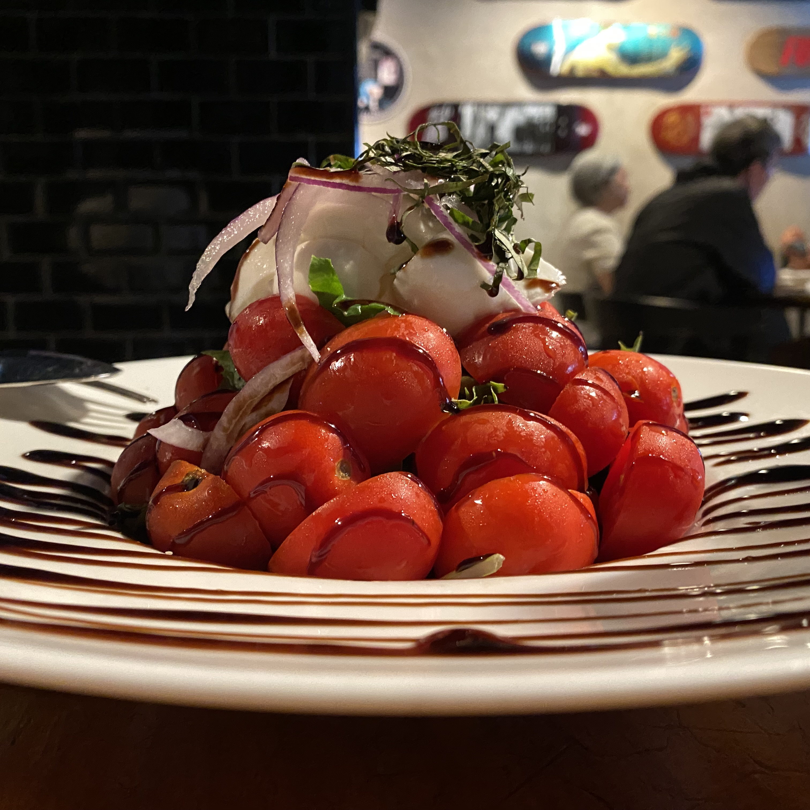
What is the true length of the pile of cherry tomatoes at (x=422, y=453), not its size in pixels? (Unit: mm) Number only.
118
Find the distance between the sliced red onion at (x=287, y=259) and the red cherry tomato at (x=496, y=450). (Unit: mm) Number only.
66
